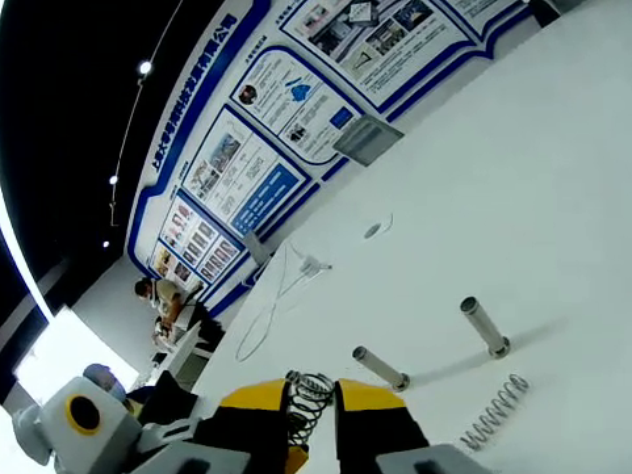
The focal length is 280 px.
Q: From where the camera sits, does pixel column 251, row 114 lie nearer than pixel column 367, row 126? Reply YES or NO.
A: NO
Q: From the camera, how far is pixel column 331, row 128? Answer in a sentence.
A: That's 213 centimeters.
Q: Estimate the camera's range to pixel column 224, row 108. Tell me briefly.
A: Looks like 225 centimeters.
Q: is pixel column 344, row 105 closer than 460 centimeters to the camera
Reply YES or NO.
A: YES
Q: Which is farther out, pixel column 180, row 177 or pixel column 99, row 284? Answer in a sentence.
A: Pixel column 99, row 284 sits farther back.
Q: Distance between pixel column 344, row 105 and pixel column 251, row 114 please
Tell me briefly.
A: About 83 centimeters.
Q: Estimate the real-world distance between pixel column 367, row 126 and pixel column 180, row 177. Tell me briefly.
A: Around 225 centimeters, point to point.
